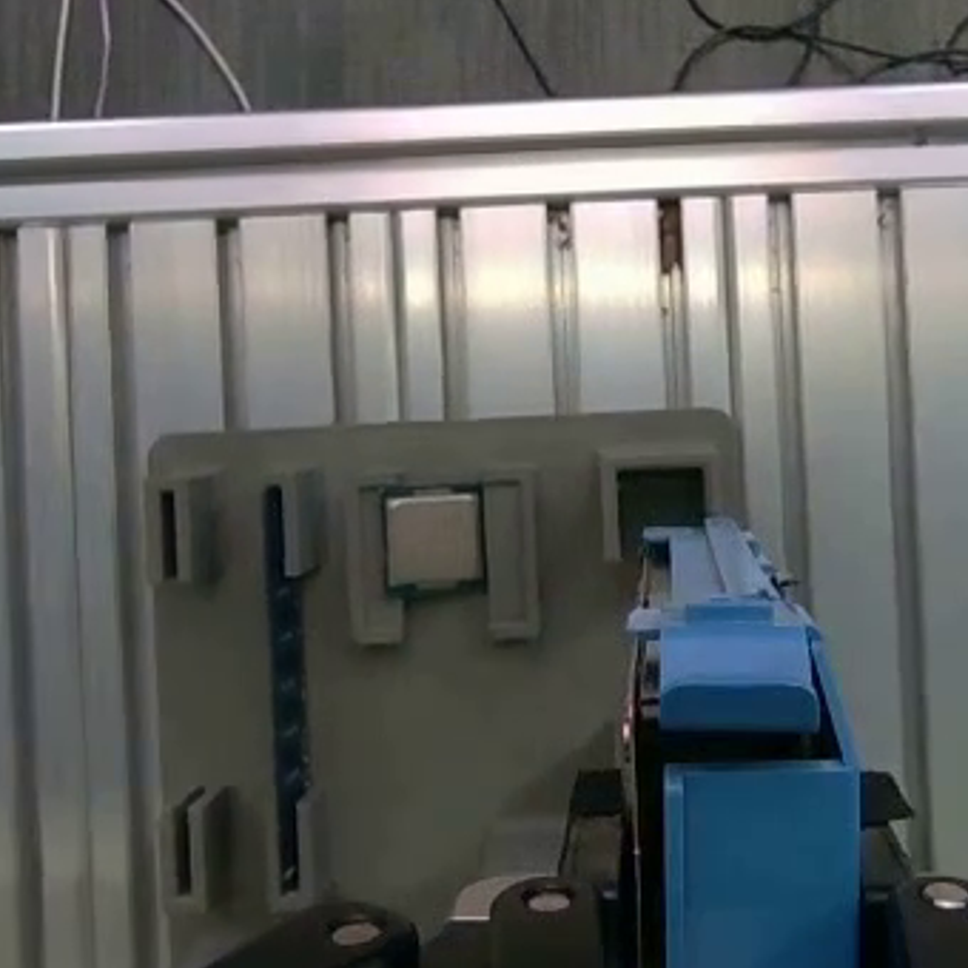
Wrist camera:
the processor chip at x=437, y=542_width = 32 mm
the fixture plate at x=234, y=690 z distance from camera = 393 mm
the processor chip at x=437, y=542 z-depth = 388 mm
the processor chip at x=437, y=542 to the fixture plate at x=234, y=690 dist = 89 mm
